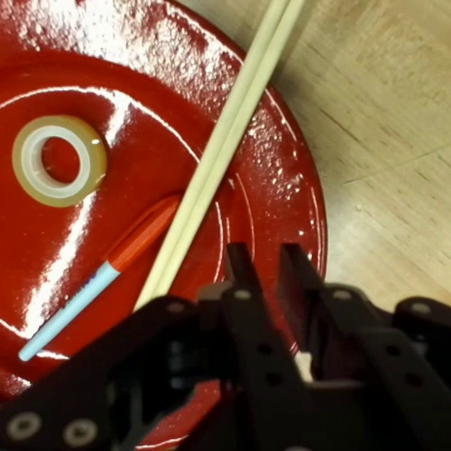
### Should a planner that only sees the right half of the picture be able to grasp the tape roll located at (x=90, y=151)?
a) no
b) yes
a

### If you stood where the camera is, facing the same way, which way, left or right, would you turn your head to look straight at the pen located at (x=76, y=307)?
a) right
b) left
b

### Rotate the picture 90 degrees clockwise: which edge, bottom or top, is the pen located at (x=76, y=307) now closer to?
a) top
b) bottom
a

